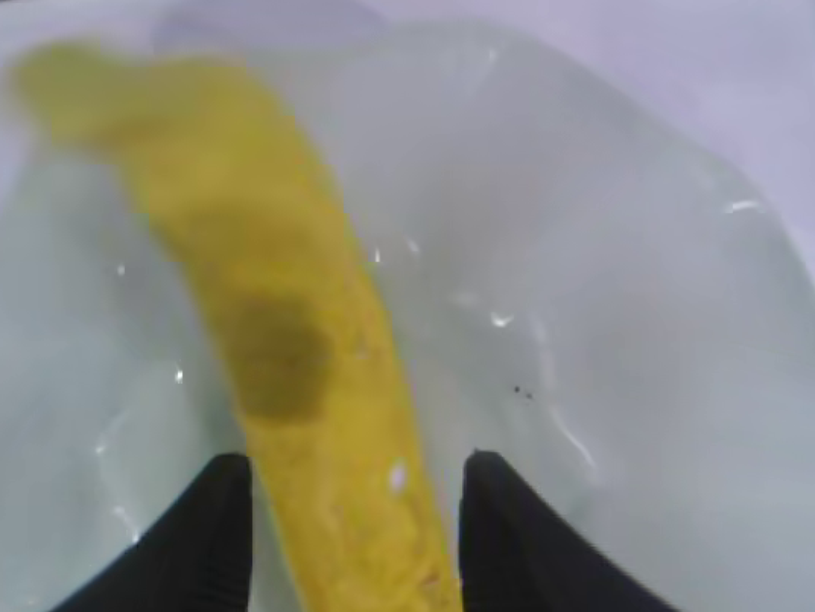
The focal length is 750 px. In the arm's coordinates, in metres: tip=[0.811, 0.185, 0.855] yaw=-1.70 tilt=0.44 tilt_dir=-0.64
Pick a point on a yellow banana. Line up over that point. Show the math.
Yellow banana: at (313, 396)
Spot straight below the gripper: (315, 461)
Error right in the image ≈ -0.001 m
Error up in the image ≈ 0.014 m
Image right, in the arm's axes = (cos(yaw), sin(yaw)) = (cos(-1.70), sin(-1.70)) = (-0.129, -0.992)
Image up, in the arm's axes = (-sin(yaw), cos(yaw)) = (0.992, -0.129)
Move = error right × image right + error up × image up = -0.001 × (-0.129, -0.992) + 0.014 × (0.992, -0.129) = (0.014, -0.001) m
Goal = tip + move = (0.811, 0.185) + (0.014, -0.001) = (0.825, 0.184) m
Length of the move = √(0.014² + (-0.001)²) = 0.014 m
Lined up before the move (within 0.02 m)? 0.014 < 0.02, so yes
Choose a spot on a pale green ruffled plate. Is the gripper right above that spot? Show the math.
Pale green ruffled plate: at (587, 274)
Spot straight below the gripper: (315, 461)
Error right in the image ≈ 0.081 m
Error up in the image ≈ 0.043 m
Image right, in the arm's axes = (cos(yaw), sin(yaw)) = (cos(-1.70), sin(-1.70)) = (-0.129, -0.992)
Image up, in the arm's axes = (-sin(yaw), cos(yaw)) = (0.992, -0.129)
Move = error right × image right + error up × image up = 0.081 × (-0.129, -0.992) + 0.043 × (0.992, -0.129) = (0.032, -0.086) m
Goal = tip + move = (0.811, 0.185) + (0.032, -0.086) = (0.843, 0.099) m
Length of the move = √(0.032² + (-0.086)²) = 0.092 m
Lined up (within 0.02 m)? 0.092 ≥ 0.02, so no
